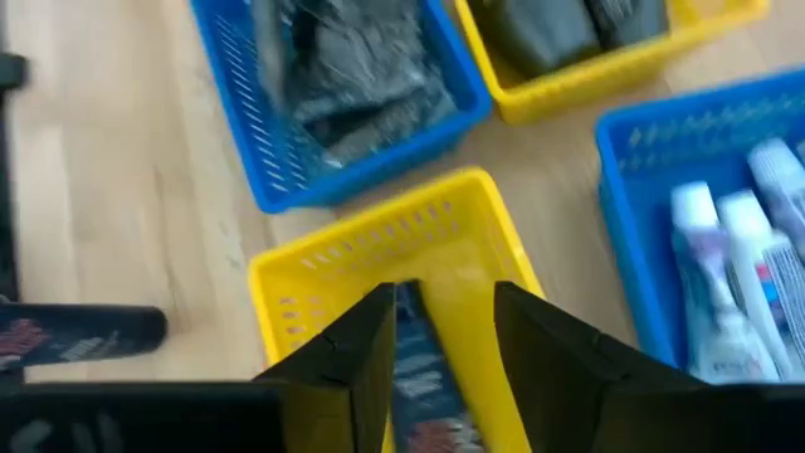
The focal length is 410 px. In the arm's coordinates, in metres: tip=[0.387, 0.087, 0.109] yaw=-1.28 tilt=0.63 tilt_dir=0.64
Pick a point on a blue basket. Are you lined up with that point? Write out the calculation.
Blue basket: at (274, 164)
Spot straight below the gripper: (476, 312)
Offset right in the image ~ -0.097 m
Offset up in the image ~ 0.073 m
Image right, in the arm's axes = (cos(yaw), sin(yaw)) = (cos(-1.28), sin(-1.28)) = (0.287, -0.958)
Image up, in the arm's axes = (-sin(yaw), cos(yaw)) = (0.958, 0.287)
Move = offset right * image right + offset up * image up = -0.097 * (0.287, -0.958) + 0.073 * (0.958, 0.287) = (0.042, 0.114) m
Target = tip + move = (0.387, 0.087) + (0.042, 0.114) = (0.429, 0.201) m
Length of the move = sqrt(0.042**2 + 0.114**2) = 0.121 m
Lined up (within 0.02 m)? 0.121 >= 0.02, so no
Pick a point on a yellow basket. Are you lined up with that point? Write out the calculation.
Yellow basket: at (588, 81)
Spot straight below the gripper: (476, 312)
Offset right in the image ~ 0.055 m
Offset up in the image ~ 0.096 m
Image right, in the arm's axes = (cos(yaw), sin(yaw)) = (cos(-1.28), sin(-1.28)) = (0.287, -0.958)
Image up, in the arm's axes = (-sin(yaw), cos(yaw)) = (0.958, 0.287)
Move = offset right * image right + offset up * image up = 0.055 * (0.287, -0.958) + 0.096 * (0.958, 0.287) = (0.108, -0.025) m
Target = tip + move = (0.387, 0.087) + (0.108, -0.025) = (0.495, 0.062) m
Length of the move = sqrt(0.108**2 + (-0.025)**2) = 0.111 m
Lined up (within 0.02 m)? 0.111 >= 0.02, so no
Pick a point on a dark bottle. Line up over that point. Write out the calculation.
Dark bottle: at (52, 334)
Spot straight below the gripper: (476, 312)
Offset right in the image ~ -0.184 m
Offset up in the image ~ -0.012 m
Image right, in the arm's axes = (cos(yaw), sin(yaw)) = (cos(-1.28), sin(-1.28)) = (0.287, -0.958)
Image up, in the arm's axes = (-sin(yaw), cos(yaw)) = (0.958, 0.287)
Move = offset right * image right + offset up * image up = -0.184 * (0.287, -0.958) + (-0.012) * (0.958, 0.287) = (-0.064, 0.173) m
Target = tip + move = (0.387, 0.087) + (-0.064, 0.173) = (0.323, 0.260) m
Length of the move = sqrt((-0.064)**2 + 0.173**2) = 0.184 m
Lined up before the move (within 0.02 m)? 0.184 >= 0.02, so no
